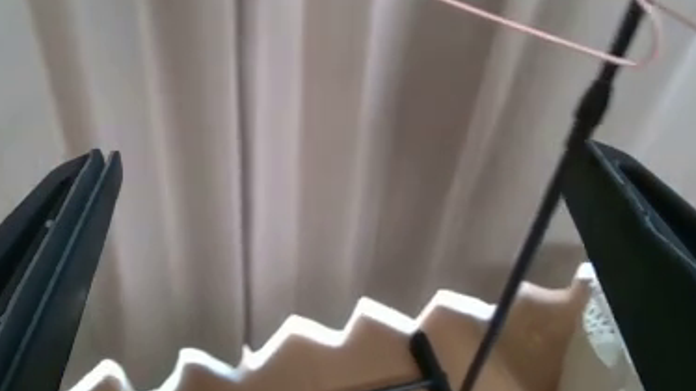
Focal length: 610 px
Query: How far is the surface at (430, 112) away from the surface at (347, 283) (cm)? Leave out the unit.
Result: 42
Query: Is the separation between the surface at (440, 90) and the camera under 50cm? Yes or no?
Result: No
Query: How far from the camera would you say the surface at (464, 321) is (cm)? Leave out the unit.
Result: 153
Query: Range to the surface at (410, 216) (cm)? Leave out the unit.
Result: 125
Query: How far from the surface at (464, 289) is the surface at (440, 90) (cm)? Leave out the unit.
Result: 64
